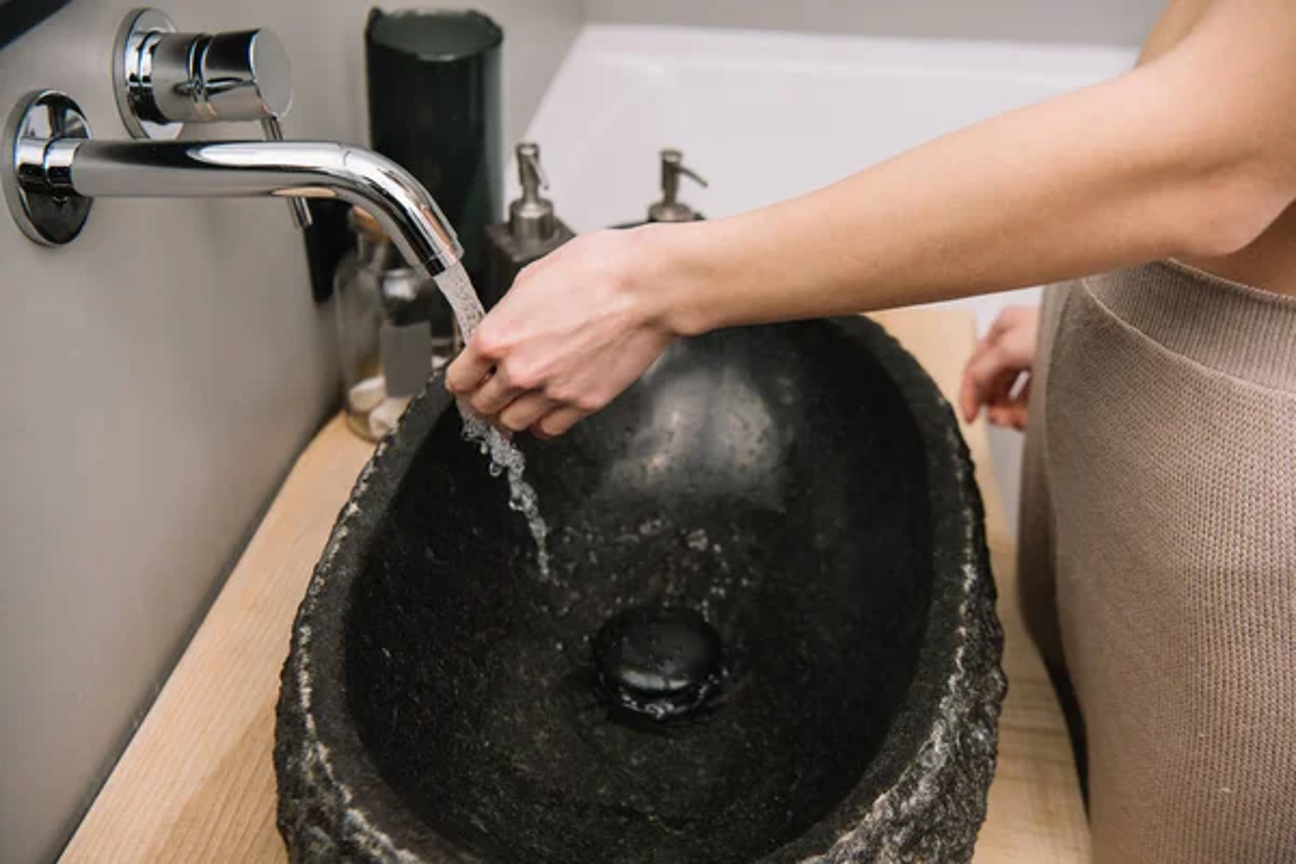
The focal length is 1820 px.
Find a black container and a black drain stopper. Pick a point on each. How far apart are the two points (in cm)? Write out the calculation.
Black container: pixel (441, 111), depth ≈ 113.3 cm
Black drain stopper: pixel (657, 662), depth ≈ 97.7 cm
Gap across the image ≈ 34.9 cm
Depth gap = 113.3 − 97.7 = 15.6 cm
Total distance = √(gap across the image² + depth gap²) = √(34.9² + 15.6²) = 38.2 cm
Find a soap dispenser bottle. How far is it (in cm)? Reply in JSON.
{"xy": [521, 230], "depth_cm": 115.8}
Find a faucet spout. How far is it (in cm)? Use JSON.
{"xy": [251, 182], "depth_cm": 81.9}
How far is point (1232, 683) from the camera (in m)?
0.887
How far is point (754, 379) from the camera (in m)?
1.111
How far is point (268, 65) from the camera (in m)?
0.876
